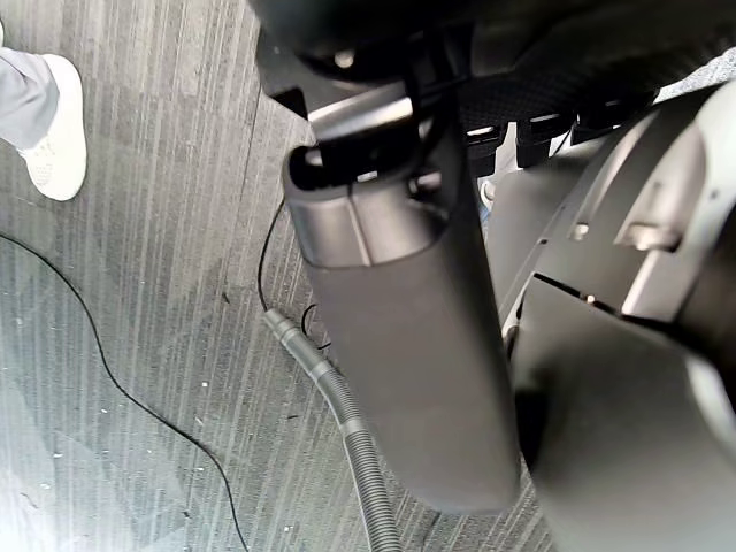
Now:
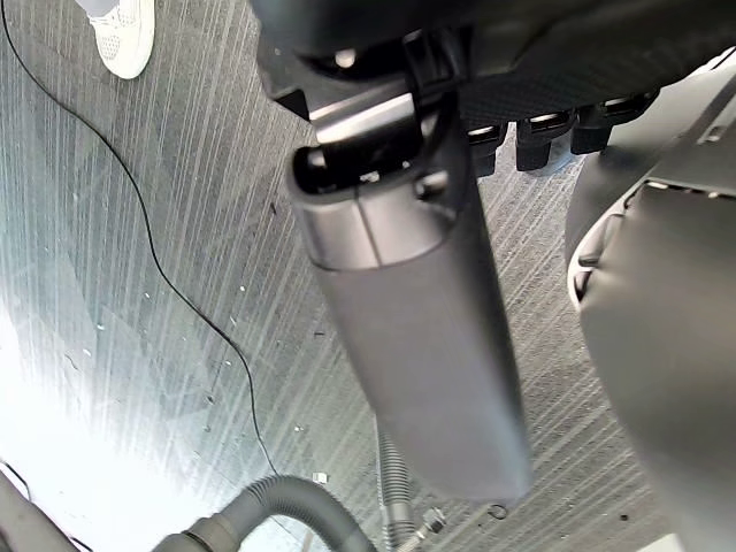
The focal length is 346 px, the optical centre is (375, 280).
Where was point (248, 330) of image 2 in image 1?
[217, 428]
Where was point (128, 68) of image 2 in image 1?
[63, 190]
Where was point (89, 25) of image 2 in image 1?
[20, 157]
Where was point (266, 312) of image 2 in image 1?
[233, 404]
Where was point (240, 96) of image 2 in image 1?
[178, 199]
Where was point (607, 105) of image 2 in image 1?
on the gripper
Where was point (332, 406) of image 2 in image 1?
[320, 493]
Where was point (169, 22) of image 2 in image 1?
[100, 143]
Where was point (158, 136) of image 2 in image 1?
[99, 248]
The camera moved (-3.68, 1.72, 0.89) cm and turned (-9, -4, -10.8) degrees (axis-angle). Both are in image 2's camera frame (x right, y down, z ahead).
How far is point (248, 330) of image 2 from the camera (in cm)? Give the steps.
In image 1: (217, 428)
Lens distortion: small
Corrected for the turn = (217, 428) rotated by (9, 4, 10.8) degrees = (234, 337)
Shift in x = 234 − 248 = -14 px
Pixels from centre = 234 − 375 = -141 px
Depth = (focal length × move right − pixels from centre × move ahead) ÷ shift = (346 × (-3.68) − (-141) × 0.89) ÷ (-14) = (-1273.28 − (-125.49)) ÷ (-14) = -1147.79 ÷ (-14) = 82.0 cm
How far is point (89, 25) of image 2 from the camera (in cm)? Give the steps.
In image 1: (20, 157)
Lens distortion: too large to triangulate
Depth by eye ≈ 66.5 cm
